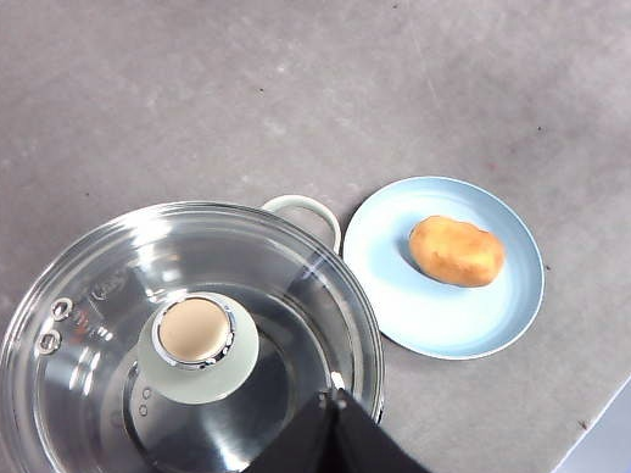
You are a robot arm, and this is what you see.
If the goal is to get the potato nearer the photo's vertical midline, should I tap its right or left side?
right
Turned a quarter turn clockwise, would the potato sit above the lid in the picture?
no
